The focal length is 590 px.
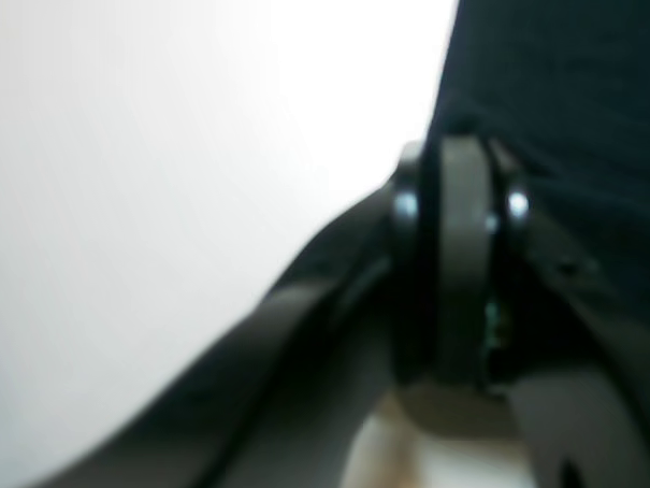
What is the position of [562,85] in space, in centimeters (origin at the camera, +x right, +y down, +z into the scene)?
(8.6, -5.8, 19.8)

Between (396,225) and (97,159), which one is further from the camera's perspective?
(97,159)

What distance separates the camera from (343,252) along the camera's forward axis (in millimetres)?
92

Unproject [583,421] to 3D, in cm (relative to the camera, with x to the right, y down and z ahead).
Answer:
(3.4, 2.3, 7.2)

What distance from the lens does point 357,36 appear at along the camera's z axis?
0.748 feet

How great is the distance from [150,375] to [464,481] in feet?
0.361

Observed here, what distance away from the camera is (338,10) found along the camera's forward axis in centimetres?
23.2

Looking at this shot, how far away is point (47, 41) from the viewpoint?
0.255 meters

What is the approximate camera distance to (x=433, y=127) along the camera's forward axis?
8.26 inches

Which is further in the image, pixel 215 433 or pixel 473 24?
pixel 473 24

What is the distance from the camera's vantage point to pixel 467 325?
0.321ft

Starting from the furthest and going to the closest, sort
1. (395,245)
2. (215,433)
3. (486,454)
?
(486,454), (395,245), (215,433)

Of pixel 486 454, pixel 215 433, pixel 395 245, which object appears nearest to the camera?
pixel 215 433

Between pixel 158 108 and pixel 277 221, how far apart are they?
0.067 meters

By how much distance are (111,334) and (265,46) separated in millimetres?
120

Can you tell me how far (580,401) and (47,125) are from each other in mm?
230

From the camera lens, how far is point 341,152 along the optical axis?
21.9 cm

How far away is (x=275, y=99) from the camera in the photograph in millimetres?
229

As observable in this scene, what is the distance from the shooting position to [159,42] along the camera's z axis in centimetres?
24.4

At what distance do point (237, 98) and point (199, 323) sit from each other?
8.5 centimetres

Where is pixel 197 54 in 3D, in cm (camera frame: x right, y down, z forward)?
(-4.9, -7.5, 24.0)

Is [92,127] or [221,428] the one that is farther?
[92,127]

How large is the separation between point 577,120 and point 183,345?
0.517 ft
